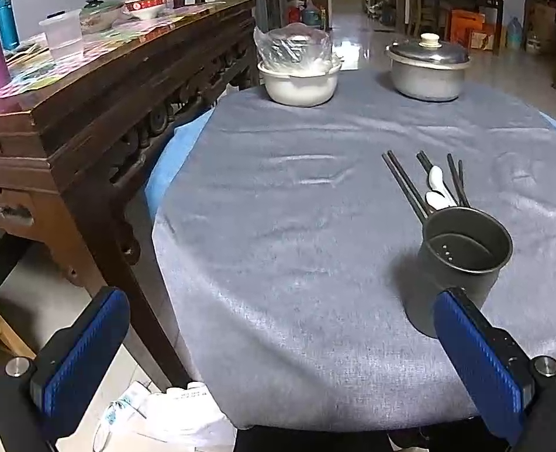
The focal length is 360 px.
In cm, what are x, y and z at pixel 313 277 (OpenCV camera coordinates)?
(3.8, 5.6, 38.3)

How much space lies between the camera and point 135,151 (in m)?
0.563

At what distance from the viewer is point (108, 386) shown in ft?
2.801

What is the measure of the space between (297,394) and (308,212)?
0.236m

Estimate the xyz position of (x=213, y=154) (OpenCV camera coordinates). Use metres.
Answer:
(-0.109, -0.120, 0.592)

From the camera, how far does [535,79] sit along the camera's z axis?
2.650 metres

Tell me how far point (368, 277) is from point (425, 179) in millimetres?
213

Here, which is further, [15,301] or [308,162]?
[15,301]

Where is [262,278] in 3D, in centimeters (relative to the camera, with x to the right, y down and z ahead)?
(-1.6, 5.6, 38.6)

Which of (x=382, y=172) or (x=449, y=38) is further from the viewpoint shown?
(x=449, y=38)

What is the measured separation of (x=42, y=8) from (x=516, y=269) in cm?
190.8

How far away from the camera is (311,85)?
26.94 inches

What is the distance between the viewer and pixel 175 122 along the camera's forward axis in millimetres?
668

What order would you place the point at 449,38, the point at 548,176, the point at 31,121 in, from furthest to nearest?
the point at 449,38, the point at 548,176, the point at 31,121

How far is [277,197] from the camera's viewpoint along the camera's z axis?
492 mm

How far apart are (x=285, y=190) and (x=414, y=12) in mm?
4663

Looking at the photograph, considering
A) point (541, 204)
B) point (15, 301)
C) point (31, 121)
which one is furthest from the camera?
point (15, 301)

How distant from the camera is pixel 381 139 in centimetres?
59.7

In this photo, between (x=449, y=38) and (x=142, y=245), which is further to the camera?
(x=449, y=38)

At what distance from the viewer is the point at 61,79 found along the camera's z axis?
38.4 centimetres

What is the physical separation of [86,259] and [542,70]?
441.2cm

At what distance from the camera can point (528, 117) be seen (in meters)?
0.652

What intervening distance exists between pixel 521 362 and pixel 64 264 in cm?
57.8
